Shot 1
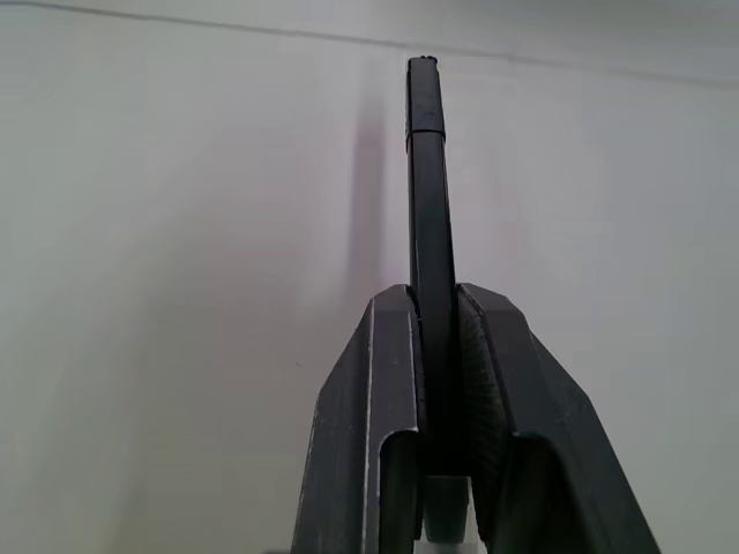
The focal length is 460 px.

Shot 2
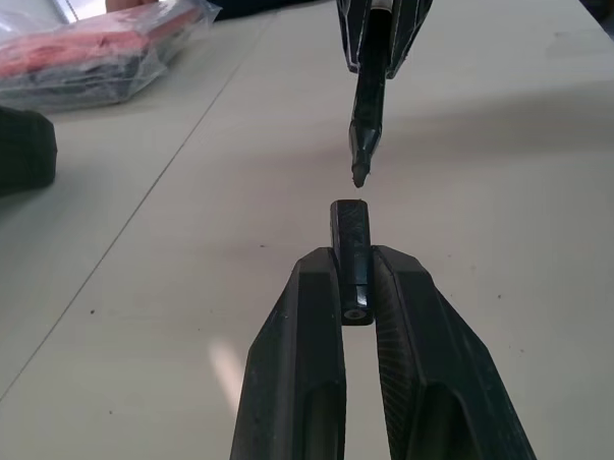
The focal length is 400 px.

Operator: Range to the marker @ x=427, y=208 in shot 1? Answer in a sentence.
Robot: Measured from the camera, the marker @ x=427, y=208 in shot 1 is 9.7cm away.
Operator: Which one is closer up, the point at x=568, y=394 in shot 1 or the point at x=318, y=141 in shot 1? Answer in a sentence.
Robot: Between the point at x=568, y=394 in shot 1 and the point at x=318, y=141 in shot 1, the lens is nearest to the point at x=568, y=394 in shot 1.
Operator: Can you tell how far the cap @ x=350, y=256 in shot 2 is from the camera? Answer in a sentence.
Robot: The z-distance from the camera to the cap @ x=350, y=256 in shot 2 is 9.6cm.
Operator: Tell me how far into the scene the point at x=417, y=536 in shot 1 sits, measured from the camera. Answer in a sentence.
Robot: The estimated depth of the point at x=417, y=536 in shot 1 from the camera is 6.8cm.
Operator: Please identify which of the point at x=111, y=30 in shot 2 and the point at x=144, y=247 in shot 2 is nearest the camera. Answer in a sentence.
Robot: In the comparison between the point at x=111, y=30 in shot 2 and the point at x=144, y=247 in shot 2, the closer to the camera is the point at x=144, y=247 in shot 2.
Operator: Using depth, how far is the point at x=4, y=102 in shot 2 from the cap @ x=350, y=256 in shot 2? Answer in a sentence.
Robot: The distance of the point at x=4, y=102 in shot 2 from the cap @ x=350, y=256 in shot 2 is about 57.9cm.
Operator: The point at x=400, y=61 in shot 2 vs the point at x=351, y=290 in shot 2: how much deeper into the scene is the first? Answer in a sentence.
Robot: With the point at x=351, y=290 in shot 2 set to zero depth, the point at x=400, y=61 in shot 2 sits at 4.5cm.
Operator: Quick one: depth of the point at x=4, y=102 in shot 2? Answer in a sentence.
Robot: The estimated depth of the point at x=4, y=102 in shot 2 from the camera is 49.7cm.
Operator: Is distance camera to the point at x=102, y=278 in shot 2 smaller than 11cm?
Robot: No.
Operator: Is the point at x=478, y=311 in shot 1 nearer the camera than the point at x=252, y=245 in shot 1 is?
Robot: Yes.
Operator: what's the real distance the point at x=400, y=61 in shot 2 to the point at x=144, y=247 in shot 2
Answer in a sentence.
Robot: The direct distance between the point at x=400, y=61 in shot 2 and the point at x=144, y=247 in shot 2 works out to 21.5cm.
